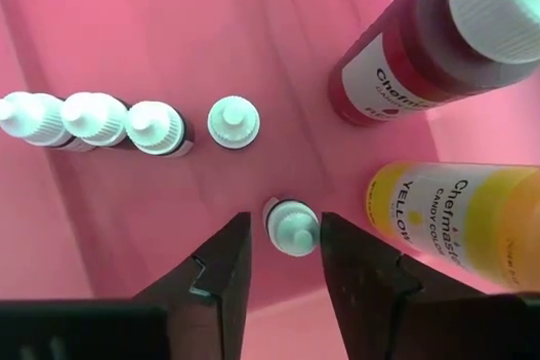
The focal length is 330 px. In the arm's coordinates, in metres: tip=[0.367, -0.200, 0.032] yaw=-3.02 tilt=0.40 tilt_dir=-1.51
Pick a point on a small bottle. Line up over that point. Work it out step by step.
Small bottle: at (292, 226)
Spot straight below the gripper: (292, 231)
Error right in the picture ≈ -0.001 m
Error up in the picture ≈ 0.003 m
Picture right, in the arm's axes = (cos(yaw), sin(yaw)) = (cos(-3.02), sin(-3.02)) = (-0.993, -0.121)
Picture up, in the arm's axes = (-sin(yaw), cos(yaw)) = (0.121, -0.993)
Move = error right · picture right + error up · picture up = -0.001 · (-0.993, -0.121) + 0.003 · (0.121, -0.993) = (0.001, -0.003) m
Goal = tip + move = (0.367, -0.200) + (0.001, -0.003) = (0.368, -0.203) m
Distance to move = √(0.001² + (-0.003)²) = 0.003 m
Lined up before moving (within 0.02 m)? 0.003 < 0.02, so yes
